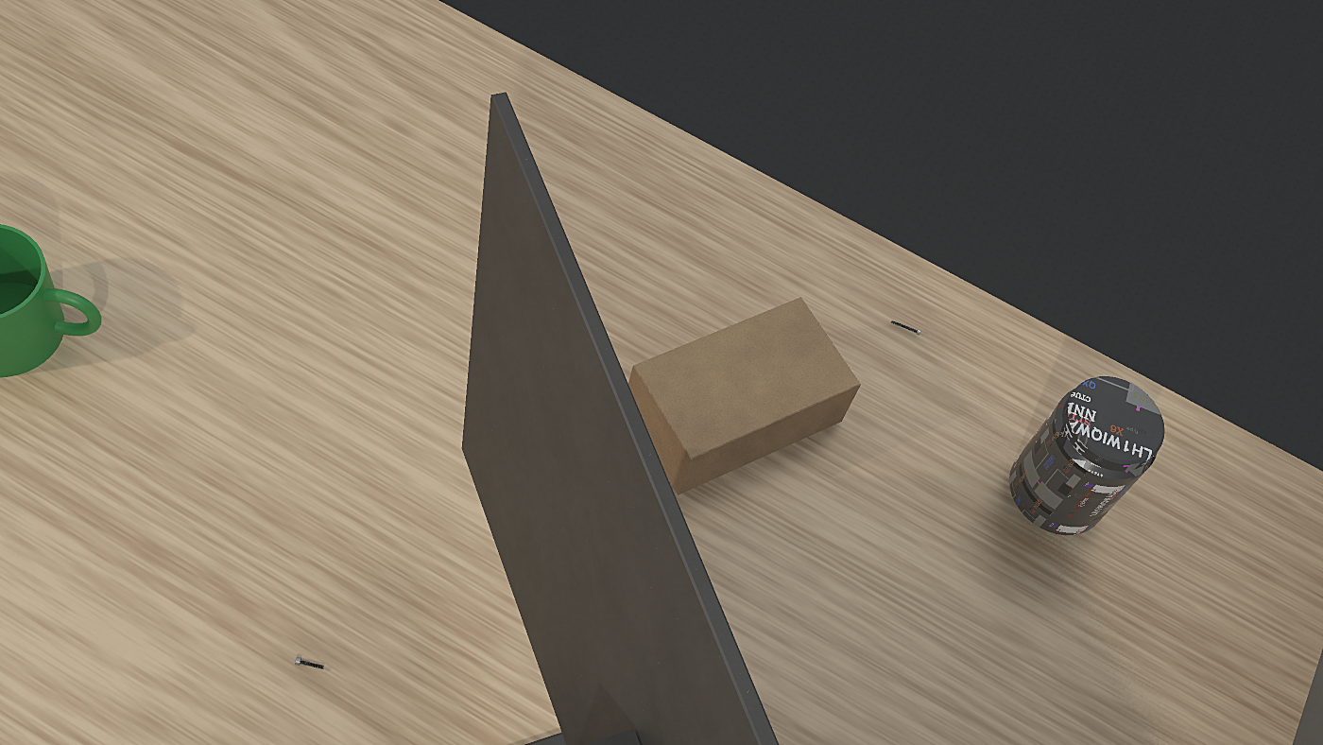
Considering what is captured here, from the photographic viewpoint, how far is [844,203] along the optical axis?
7.902 feet

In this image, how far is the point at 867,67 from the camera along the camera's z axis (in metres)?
2.568

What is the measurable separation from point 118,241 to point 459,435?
322 mm

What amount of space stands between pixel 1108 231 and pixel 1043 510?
1.391 meters

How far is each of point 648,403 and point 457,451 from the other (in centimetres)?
15.2

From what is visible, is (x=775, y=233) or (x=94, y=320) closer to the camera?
(x=94, y=320)

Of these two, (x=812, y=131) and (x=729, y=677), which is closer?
(x=729, y=677)

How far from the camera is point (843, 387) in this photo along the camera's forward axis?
1.176m

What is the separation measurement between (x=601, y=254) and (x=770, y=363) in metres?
0.194

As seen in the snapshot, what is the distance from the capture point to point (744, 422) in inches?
45.12

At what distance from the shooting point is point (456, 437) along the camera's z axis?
1172 millimetres

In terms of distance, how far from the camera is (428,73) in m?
1.354

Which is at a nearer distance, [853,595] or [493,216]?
[493,216]

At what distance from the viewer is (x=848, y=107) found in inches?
99.02

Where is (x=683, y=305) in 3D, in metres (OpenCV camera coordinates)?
(0.019, -0.056, 1.267)

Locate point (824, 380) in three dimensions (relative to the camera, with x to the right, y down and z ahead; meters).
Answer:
(0.127, 0.006, 1.176)

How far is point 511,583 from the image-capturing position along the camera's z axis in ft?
3.342
